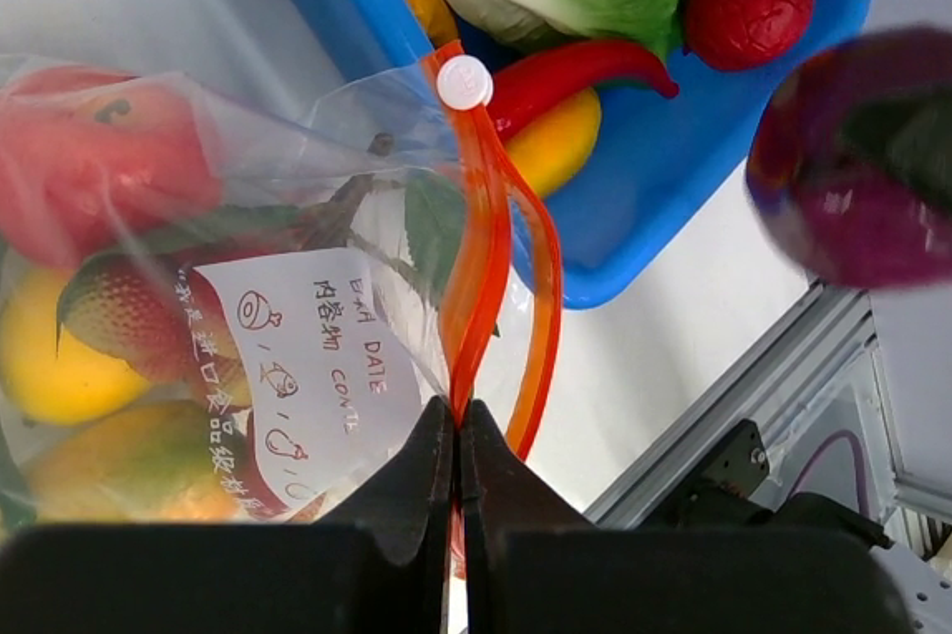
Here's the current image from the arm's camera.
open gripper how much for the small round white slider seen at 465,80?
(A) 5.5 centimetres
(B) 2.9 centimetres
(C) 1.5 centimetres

C

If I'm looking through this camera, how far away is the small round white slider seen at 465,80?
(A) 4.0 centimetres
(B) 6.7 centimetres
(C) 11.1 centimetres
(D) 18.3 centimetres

D

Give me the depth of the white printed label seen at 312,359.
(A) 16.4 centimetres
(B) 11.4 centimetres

A

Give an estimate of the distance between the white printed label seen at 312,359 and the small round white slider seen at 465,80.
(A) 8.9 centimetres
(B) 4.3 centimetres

A

